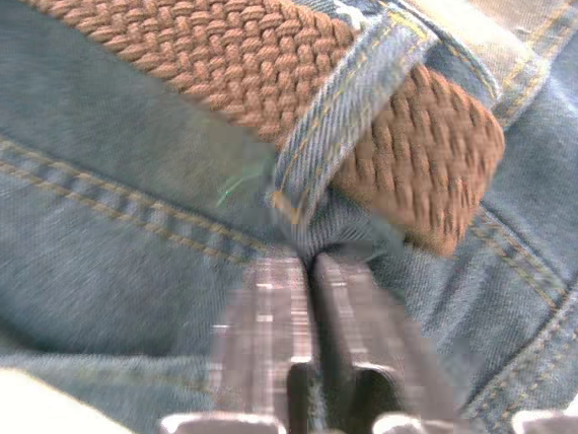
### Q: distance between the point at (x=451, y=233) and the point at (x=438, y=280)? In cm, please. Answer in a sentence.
The segment joining the point at (x=451, y=233) and the point at (x=438, y=280) has a length of 1.3 centimeters.

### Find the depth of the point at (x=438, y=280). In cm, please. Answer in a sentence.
The point at (x=438, y=280) is at a depth of 10.6 centimeters.

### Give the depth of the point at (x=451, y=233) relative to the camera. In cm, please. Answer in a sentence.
The range from the camera to the point at (x=451, y=233) is 10.2 centimeters.

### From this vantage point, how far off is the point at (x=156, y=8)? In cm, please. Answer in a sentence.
In camera coordinates, the point at (x=156, y=8) has a depth of 10.0 centimeters.

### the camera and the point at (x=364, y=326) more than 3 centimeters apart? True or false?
True.

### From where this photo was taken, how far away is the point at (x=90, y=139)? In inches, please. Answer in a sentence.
Along the camera's viewing axis, the point at (x=90, y=139) is 4.3 inches out.

